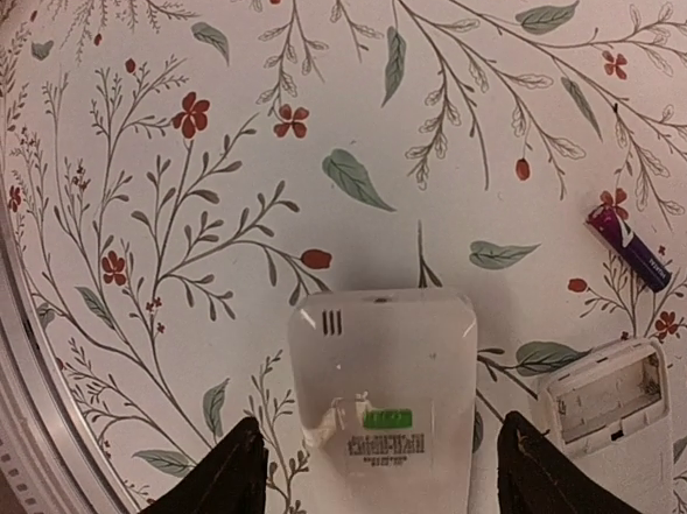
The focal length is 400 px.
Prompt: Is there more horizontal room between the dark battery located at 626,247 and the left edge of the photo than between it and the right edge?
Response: yes

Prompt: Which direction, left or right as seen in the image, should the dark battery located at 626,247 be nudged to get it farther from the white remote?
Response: right

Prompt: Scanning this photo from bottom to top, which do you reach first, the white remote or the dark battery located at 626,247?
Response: the white remote

